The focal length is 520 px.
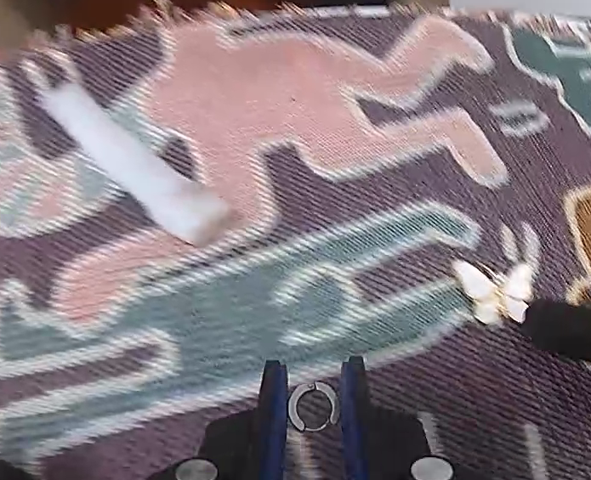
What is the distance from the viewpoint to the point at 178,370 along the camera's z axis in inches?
7.44

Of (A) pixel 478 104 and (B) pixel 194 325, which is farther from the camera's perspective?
(A) pixel 478 104

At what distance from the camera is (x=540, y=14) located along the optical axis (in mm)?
995

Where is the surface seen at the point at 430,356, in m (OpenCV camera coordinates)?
(0.055, 0.047, 0.204)

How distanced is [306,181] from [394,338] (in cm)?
8.7

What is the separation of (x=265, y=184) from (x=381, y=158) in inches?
2.47

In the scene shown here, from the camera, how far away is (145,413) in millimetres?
178

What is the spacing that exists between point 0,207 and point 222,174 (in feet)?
0.36

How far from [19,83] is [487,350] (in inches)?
10.46

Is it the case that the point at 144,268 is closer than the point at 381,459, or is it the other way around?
the point at 381,459

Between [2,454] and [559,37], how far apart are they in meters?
0.42

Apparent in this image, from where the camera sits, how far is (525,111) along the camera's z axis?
0.979ft

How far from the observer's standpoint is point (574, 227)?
252 mm

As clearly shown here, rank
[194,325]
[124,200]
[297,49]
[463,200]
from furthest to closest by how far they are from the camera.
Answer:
[297,49] > [463,200] > [124,200] > [194,325]

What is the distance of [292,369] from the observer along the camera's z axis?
0.19m

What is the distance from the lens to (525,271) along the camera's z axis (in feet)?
0.74

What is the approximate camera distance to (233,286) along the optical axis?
0.696 ft

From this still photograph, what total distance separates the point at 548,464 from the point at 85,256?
0.695 ft

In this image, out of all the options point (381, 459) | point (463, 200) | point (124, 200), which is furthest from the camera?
point (463, 200)

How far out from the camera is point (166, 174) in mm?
230

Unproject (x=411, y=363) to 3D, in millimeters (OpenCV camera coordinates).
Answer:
(46, 49, 201)

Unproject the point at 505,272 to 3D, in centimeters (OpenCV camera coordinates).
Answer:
(9.8, 1.5, 23.0)

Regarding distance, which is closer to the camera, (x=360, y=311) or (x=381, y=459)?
(x=381, y=459)
